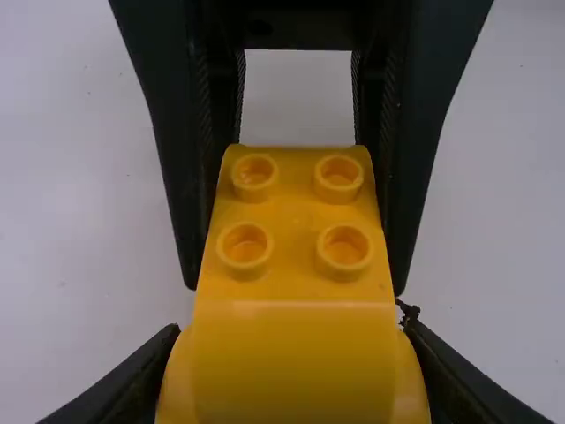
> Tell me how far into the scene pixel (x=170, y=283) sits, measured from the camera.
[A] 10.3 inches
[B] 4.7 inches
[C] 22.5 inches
[B]
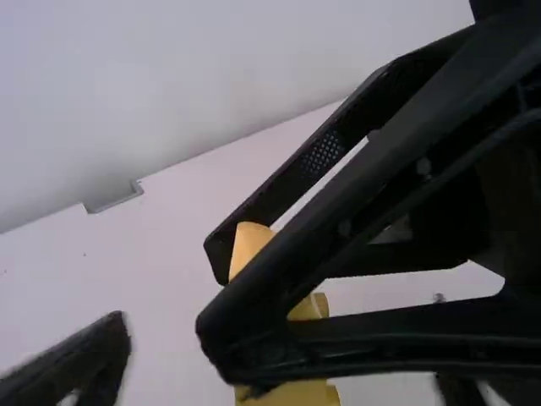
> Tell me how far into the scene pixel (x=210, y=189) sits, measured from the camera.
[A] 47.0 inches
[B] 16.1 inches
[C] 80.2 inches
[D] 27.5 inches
[B]
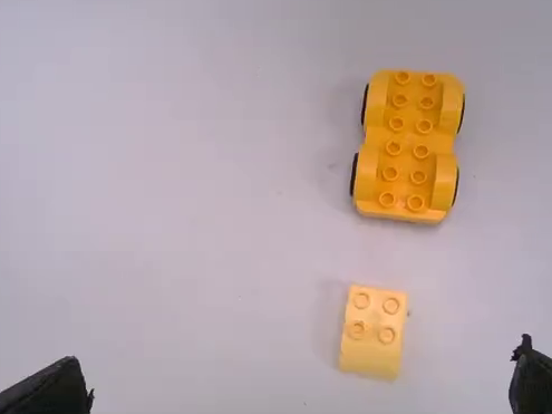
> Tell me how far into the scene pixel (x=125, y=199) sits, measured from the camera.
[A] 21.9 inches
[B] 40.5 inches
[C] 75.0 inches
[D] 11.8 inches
[D]
